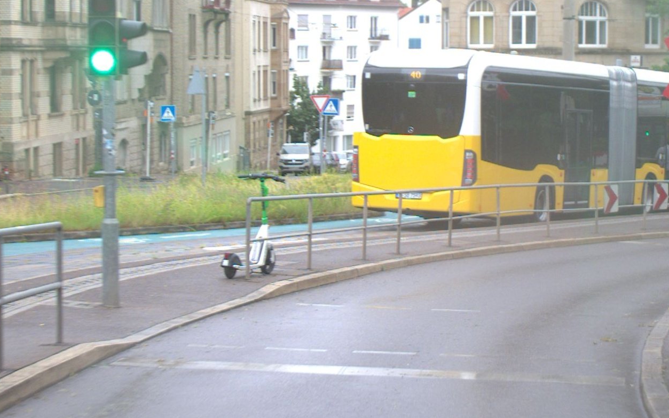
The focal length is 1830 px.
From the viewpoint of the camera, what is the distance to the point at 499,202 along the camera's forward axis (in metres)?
33.3

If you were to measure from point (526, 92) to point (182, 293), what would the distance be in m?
21.0

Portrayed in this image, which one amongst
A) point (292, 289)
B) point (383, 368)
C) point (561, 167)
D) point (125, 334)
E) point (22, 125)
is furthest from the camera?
point (22, 125)

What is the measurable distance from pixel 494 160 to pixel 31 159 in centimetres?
3394

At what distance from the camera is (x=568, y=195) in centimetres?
3101

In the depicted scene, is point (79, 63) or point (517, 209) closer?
point (517, 209)

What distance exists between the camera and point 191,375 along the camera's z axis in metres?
12.4

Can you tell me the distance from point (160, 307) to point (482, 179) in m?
16.5

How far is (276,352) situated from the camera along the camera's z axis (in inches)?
557

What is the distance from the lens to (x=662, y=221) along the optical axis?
3448 cm

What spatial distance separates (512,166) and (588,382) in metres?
21.4

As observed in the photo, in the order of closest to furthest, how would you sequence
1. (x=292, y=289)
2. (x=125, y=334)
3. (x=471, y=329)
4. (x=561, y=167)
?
(x=125, y=334) < (x=471, y=329) < (x=292, y=289) < (x=561, y=167)

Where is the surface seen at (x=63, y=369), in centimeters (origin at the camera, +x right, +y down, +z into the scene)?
(-177, 105, 1195)

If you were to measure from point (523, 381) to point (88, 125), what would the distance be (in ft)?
199

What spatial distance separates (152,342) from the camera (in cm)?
1467

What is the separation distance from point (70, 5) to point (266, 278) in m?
52.3

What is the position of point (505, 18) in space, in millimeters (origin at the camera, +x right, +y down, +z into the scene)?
(6367, -7027, 68351)

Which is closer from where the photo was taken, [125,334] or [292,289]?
[125,334]

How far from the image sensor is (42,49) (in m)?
65.3

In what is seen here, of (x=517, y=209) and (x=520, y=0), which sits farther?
(x=520, y=0)

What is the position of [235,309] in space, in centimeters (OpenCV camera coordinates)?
(-95, 97, 1762)

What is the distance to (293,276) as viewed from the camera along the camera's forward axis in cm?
2083

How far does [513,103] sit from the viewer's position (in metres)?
38.3
